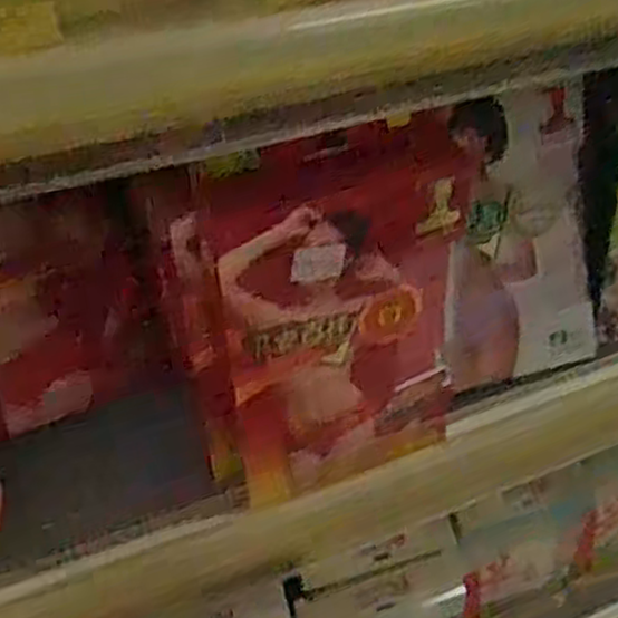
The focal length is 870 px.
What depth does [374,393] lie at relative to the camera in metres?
0.426

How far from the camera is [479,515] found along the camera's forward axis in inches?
22.76

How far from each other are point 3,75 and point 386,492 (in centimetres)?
31.4

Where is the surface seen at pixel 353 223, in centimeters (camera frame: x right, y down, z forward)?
(1.9, -3.5, 36.1)

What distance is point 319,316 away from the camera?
0.378 m

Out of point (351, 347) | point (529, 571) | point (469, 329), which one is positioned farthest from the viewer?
point (529, 571)

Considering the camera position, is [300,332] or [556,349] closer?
[300,332]

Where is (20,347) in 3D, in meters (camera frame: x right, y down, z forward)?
(-0.158, 0.022, 0.491)

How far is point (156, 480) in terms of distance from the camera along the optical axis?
0.504m

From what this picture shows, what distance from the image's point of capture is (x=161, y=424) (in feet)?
1.658

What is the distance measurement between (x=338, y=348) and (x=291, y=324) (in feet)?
0.108

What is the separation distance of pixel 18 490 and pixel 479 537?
305mm

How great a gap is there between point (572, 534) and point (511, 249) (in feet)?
1.014

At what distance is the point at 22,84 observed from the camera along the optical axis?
285mm

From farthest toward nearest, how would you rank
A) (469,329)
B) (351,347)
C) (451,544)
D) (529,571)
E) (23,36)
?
(529,571) > (451,544) > (469,329) > (351,347) > (23,36)

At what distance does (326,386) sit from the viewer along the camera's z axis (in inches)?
16.20

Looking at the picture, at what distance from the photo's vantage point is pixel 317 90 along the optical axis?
1.044 ft

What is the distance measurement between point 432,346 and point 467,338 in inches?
2.40

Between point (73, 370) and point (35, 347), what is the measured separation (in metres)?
0.024

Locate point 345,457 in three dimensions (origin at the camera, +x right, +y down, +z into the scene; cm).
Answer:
(1.9, 7.7, 44.8)

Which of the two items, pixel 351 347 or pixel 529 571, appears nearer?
pixel 351 347

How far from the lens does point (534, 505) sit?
0.604 metres

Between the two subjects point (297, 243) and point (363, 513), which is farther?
point (363, 513)
